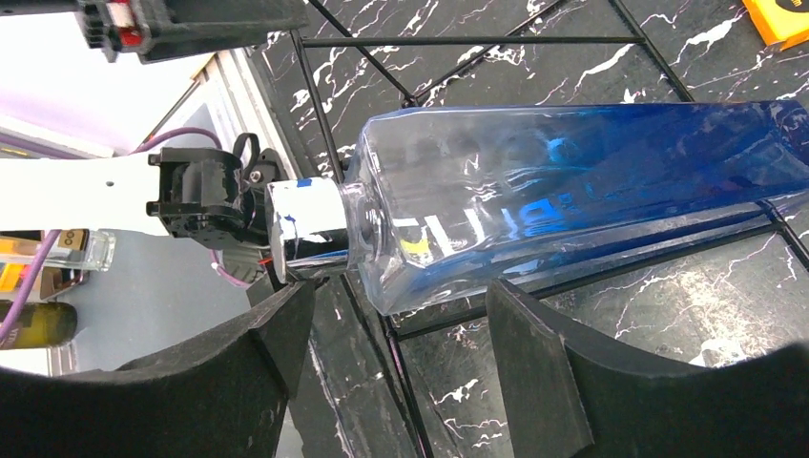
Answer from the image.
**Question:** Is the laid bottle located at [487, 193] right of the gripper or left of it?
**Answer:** right

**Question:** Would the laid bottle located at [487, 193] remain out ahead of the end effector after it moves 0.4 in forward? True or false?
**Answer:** true

